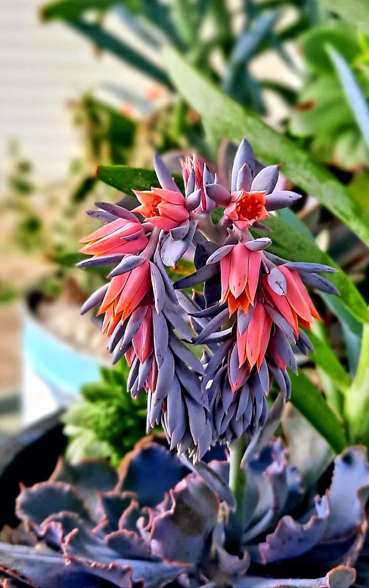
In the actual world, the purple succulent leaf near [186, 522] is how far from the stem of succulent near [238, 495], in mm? 21 millimeters
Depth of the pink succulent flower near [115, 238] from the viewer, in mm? 260 millimeters
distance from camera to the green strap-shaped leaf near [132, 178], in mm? 291 millimeters
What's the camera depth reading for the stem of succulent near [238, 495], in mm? 322 millimeters
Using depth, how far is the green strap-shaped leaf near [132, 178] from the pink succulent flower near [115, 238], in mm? 37 millimeters
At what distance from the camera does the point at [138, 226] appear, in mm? 263 millimeters
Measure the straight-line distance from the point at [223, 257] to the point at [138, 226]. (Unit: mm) 26 millimeters
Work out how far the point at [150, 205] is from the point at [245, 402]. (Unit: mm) 67 millimeters
